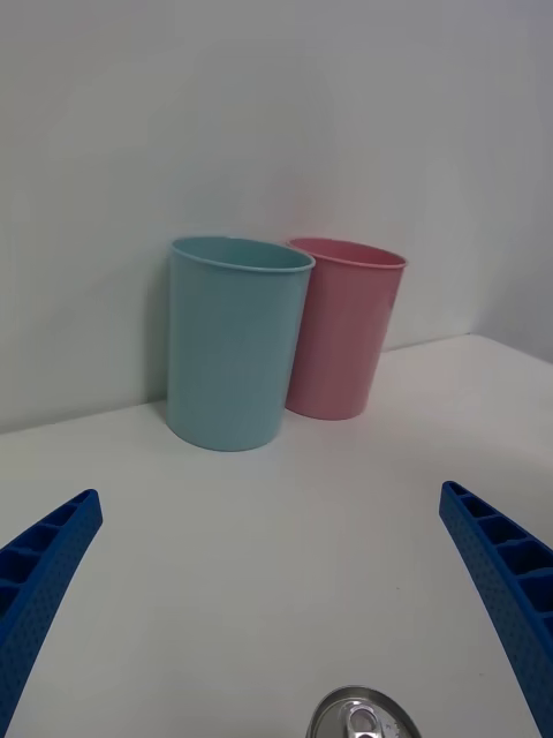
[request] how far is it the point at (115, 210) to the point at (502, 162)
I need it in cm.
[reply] Somewhere around 74.2 centimetres.
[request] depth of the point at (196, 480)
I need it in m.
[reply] I'd estimate 0.488 metres.
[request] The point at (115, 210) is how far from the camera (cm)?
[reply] Approximately 49.0 centimetres.
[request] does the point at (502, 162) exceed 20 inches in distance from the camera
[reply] Yes
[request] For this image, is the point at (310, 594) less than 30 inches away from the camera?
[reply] Yes
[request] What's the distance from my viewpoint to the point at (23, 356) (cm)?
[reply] The point at (23, 356) sits about 49.6 centimetres away.
